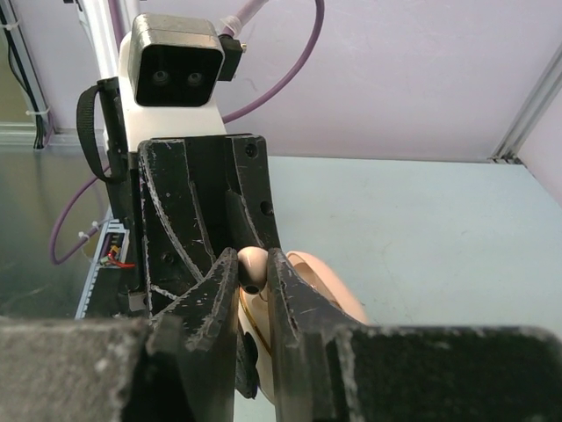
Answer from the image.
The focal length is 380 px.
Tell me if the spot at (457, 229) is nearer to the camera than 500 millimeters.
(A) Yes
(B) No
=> (B) No
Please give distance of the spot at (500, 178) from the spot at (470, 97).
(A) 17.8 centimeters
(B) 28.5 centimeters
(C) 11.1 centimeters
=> (A) 17.8 centimeters
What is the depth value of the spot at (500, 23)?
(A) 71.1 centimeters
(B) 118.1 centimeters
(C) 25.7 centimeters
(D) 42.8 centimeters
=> (A) 71.1 centimeters
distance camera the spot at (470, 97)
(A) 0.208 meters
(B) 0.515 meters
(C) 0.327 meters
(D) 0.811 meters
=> (D) 0.811 meters
